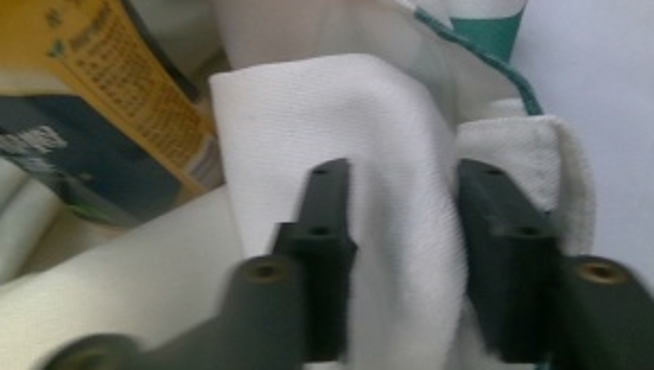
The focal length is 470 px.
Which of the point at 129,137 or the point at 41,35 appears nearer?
the point at 41,35

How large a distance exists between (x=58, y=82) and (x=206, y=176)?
2.38 inches

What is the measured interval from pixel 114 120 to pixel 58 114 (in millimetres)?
13

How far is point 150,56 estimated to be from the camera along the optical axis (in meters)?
0.12

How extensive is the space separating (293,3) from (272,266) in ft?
0.34

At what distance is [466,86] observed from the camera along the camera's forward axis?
118 millimetres

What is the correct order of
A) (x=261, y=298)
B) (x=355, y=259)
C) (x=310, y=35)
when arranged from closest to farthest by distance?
(x=261, y=298) < (x=355, y=259) < (x=310, y=35)

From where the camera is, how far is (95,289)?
0.12 m

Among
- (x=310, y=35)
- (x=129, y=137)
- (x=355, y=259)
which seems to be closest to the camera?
(x=355, y=259)

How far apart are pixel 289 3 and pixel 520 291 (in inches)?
4.54

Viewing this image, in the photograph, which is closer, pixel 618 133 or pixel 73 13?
pixel 73 13

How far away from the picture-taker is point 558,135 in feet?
0.35

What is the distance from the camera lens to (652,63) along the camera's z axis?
0.18 m

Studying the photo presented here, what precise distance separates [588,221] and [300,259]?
62 mm

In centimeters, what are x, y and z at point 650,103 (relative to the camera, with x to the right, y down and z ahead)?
(13.1, -3.3, 17.6)

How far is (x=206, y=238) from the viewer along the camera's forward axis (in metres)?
0.14

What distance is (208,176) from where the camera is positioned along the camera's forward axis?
157 mm

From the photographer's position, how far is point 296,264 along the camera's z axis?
7.1 cm

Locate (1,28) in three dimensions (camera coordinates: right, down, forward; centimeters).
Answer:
(-5.8, -2.8, 8.6)

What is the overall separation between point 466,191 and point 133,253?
9.3cm

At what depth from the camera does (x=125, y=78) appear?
4.54 inches

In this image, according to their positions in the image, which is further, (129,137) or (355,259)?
(129,137)

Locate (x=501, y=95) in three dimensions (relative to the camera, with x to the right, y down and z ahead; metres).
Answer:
(0.043, -0.022, 0.112)
